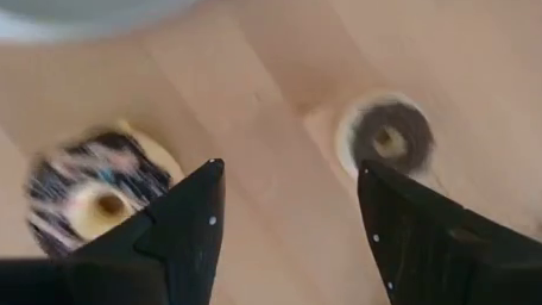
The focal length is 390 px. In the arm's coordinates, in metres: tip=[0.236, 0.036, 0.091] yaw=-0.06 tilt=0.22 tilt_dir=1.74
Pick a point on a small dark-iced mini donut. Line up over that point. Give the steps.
Small dark-iced mini donut: at (389, 137)
Where the gripper would land: (294, 125)
Error right in the image ≈ 0.046 m
Error up in the image ≈ -0.004 m
Image right, in the arm's axes = (cos(yaw), sin(yaw)) = (cos(-0.06), sin(-0.06)) = (0.998, -0.060)
Image up, in the arm's axes = (-sin(yaw), cos(yaw)) = (0.060, 0.998)
Move = error right × image right + error up × image up = 0.046 × (0.998, -0.060) + (-0.004) × (0.060, 0.998) = (0.046, -0.007) m
Goal = tip + move = (0.236, 0.036) + (0.046, -0.007) = (0.282, 0.029) m
Length of the move = √(0.046² + (-0.007)²) = 0.047 m
Lined up to begin with (within 0.02 m)? 0.047 ≥ 0.02, so no
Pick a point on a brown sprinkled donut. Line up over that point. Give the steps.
Brown sprinkled donut: at (98, 193)
Where the gripper would land: (294, 125)
Error right in the image ≈ -0.098 m
Error up in the image ≈ -0.033 m
Image right, in the arm's axes = (cos(yaw), sin(yaw)) = (cos(-0.06), sin(-0.06)) = (0.998, -0.060)
Image up, in the arm's axes = (-sin(yaw), cos(yaw)) = (0.060, 0.998)
Move = error right × image right + error up × image up = -0.098 × (0.998, -0.060) + (-0.033) × (0.060, 0.998) = (-0.100, -0.027) m
Goal = tip + move = (0.236, 0.036) + (-0.100, -0.027) = (0.136, 0.009) m
Length of the move = √((-0.100)² + (-0.027)²) = 0.104 m
Lined up to begin with (within 0.02 m)? 0.104 ≥ 0.02, so no
